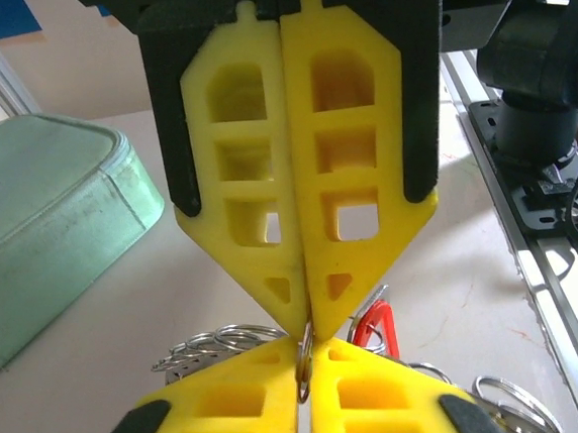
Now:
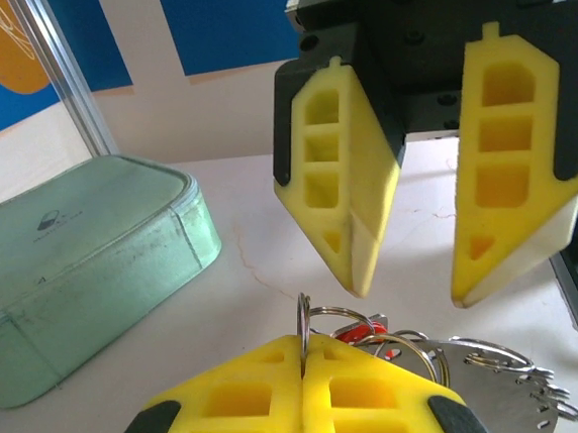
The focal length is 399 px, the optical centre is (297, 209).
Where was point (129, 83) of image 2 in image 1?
[37, 28]
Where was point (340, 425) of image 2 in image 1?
on the gripper
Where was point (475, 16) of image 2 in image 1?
moved
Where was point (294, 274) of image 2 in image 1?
hidden
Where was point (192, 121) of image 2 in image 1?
[118, 69]
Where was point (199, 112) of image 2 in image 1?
[125, 58]
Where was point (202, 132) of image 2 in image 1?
[132, 80]
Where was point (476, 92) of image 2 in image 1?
moved
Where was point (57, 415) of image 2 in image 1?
[7, 398]
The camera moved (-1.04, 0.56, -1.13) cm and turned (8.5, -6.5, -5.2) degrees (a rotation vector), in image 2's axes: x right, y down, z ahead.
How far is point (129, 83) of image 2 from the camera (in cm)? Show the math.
In image 1: (37, 28)
Lens distortion: small
Corrected for the turn = (37, 28) rotated by (-8.5, 6.5, 5.2) degrees = (122, 86)
Parallax in x = 122 - 129 = -7 px, too small to triangulate
Estimated depth ~ 73.6 cm
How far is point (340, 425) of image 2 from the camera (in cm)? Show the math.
In image 1: it moves with the camera, so can't triangulate
Estimated depth ~ 5.9 cm
